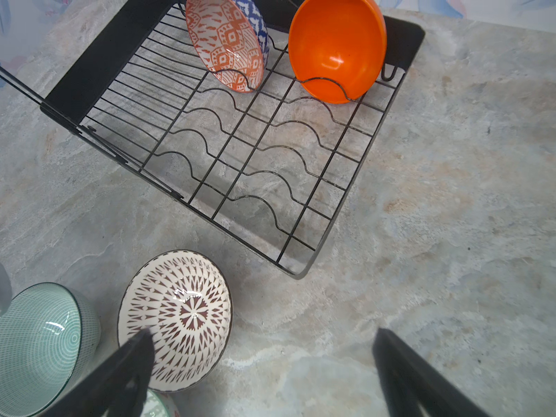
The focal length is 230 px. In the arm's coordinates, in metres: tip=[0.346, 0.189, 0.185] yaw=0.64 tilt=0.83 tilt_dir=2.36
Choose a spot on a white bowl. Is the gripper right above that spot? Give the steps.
White bowl: at (180, 317)
Spot straight below the gripper: (287, 315)
Gap right in the image ~ -0.117 m
Gap up in the image ~ -0.001 m
Image right, in the arm's axes = (cos(yaw), sin(yaw)) = (cos(0.64), sin(0.64)) = (0.802, 0.597)
Image up, in the arm's axes = (-sin(yaw), cos(yaw)) = (-0.597, 0.802)
Move = gap right * image right + gap up * image up = -0.117 * (0.802, 0.597) + (-0.001) * (-0.597, 0.802) = (-0.093, -0.071) m
Goal = tip + move = (0.346, 0.189) + (-0.093, -0.071) = (0.253, 0.118) m
Length of the move = sqrt((-0.093)**2 + (-0.071)**2) = 0.117 m
Lined up (within 0.02 m)? 0.117 >= 0.02, so no
